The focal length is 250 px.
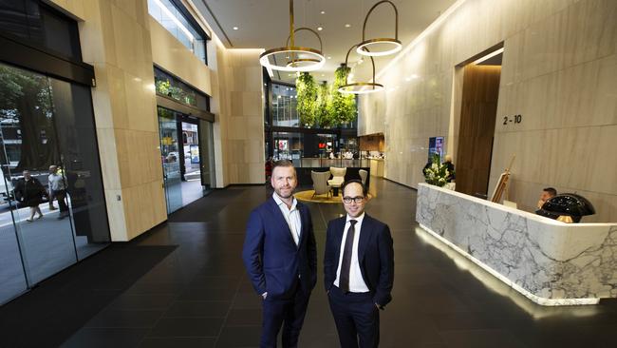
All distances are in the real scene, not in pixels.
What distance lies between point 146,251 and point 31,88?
121 inches

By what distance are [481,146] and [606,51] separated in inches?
187

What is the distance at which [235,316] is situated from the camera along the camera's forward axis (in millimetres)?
2926

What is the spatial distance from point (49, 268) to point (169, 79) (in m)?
5.53

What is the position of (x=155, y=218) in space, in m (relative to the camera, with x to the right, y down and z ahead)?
(-3.62, 1.04, 5.92)

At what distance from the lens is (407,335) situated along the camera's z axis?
2604 mm

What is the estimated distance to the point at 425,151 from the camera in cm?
1007

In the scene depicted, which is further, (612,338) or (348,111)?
(348,111)

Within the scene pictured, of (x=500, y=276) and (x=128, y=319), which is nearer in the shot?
(x=128, y=319)

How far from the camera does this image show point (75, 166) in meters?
4.42

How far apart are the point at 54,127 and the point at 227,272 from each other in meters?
3.63

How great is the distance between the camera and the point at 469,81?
27.2 feet

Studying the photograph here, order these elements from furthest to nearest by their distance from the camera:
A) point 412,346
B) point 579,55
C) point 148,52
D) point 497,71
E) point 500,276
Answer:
1. point 497,71
2. point 148,52
3. point 579,55
4. point 500,276
5. point 412,346

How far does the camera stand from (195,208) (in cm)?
789

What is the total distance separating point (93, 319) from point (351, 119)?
15.6m

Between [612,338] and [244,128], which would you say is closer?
[612,338]

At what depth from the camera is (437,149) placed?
30.2 feet

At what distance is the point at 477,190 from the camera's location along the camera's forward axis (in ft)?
28.9

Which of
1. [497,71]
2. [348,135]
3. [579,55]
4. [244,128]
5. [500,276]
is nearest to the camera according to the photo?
[500,276]

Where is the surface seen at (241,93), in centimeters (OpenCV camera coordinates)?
(-318, -381, 1191)

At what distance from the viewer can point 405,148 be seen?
11.9 m

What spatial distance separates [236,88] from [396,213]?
917 centimetres

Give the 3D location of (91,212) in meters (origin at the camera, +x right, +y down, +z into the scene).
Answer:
(-4.05, 0.72, 4.68)
